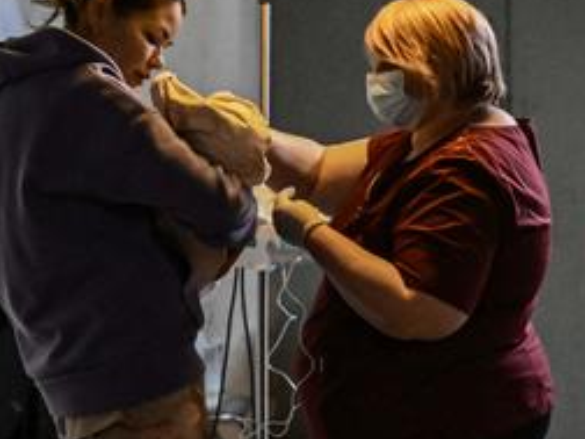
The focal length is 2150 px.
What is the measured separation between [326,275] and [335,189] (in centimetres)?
52

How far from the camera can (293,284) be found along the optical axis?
25.4ft

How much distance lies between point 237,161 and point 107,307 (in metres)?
0.32

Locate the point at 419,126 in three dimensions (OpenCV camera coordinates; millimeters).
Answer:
(223, -164, 3784)

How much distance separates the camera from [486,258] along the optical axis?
3.53 m

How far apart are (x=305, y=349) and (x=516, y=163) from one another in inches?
19.7

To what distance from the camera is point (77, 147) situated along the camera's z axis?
3.37 m

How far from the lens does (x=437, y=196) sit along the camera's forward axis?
3.55 m

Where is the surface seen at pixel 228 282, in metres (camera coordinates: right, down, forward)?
(-0.23, 0.22, 7.67)

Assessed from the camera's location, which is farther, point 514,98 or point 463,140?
point 514,98

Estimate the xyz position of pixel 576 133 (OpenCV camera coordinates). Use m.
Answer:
(1.02, -0.31, 7.65)

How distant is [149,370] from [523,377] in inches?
26.6

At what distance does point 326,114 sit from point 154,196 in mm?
4391

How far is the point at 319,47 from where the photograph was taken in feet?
25.4

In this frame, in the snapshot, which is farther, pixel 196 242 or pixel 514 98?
pixel 514 98

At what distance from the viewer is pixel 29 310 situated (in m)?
3.46

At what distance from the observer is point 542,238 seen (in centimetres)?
367

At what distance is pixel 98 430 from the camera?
11.4ft

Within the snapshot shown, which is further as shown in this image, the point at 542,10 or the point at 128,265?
the point at 542,10

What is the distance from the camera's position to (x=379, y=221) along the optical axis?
3678 millimetres

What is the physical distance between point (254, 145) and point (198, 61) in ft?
13.2
